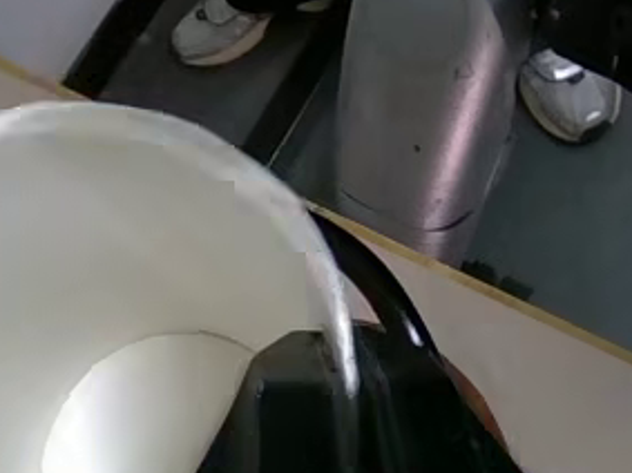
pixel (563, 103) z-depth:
39.3 inches
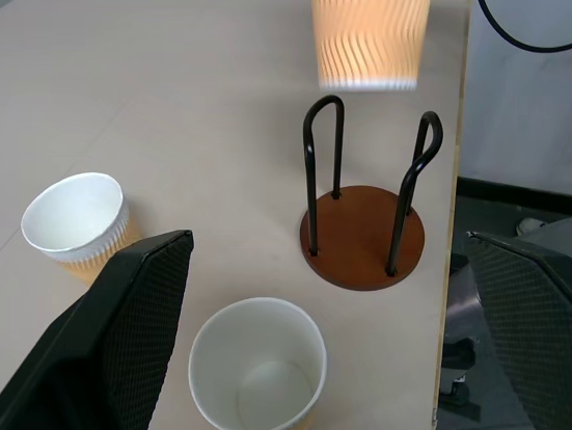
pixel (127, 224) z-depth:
11.8 inches
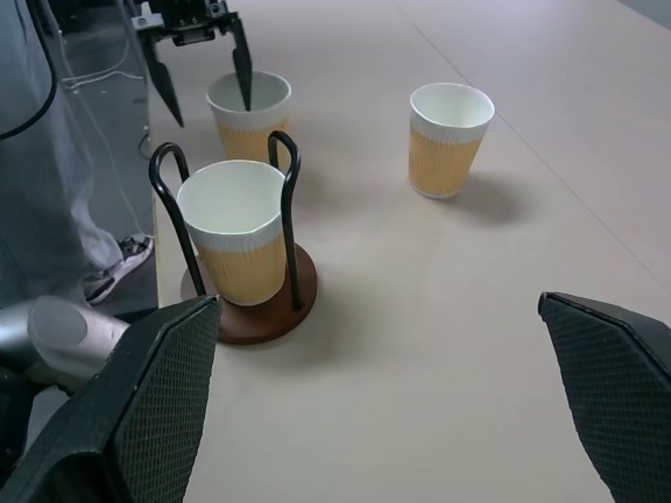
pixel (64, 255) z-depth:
35.1 inches
